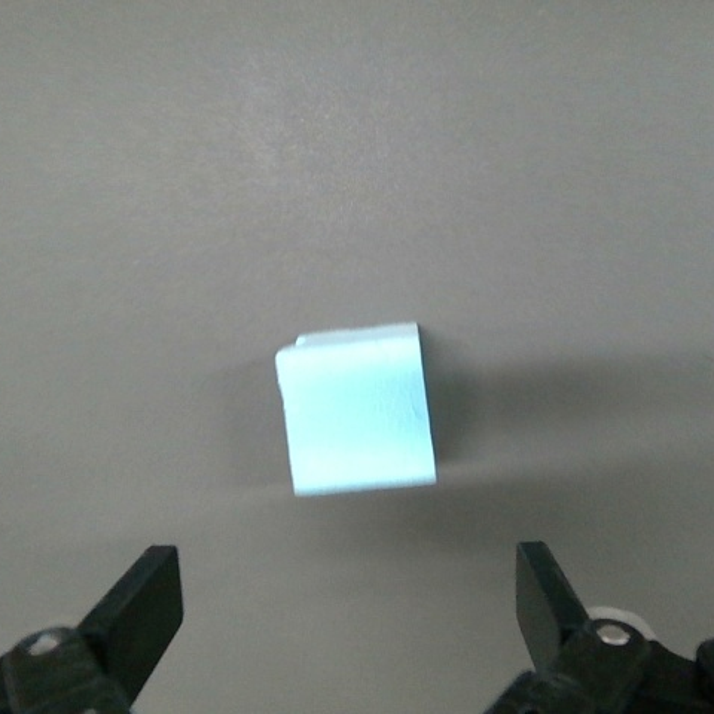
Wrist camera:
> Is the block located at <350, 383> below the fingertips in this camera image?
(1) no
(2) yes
(1) no
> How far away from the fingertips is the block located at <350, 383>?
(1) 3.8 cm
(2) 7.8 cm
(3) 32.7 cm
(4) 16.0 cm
(2) 7.8 cm
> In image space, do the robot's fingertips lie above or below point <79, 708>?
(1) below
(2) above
(2) above
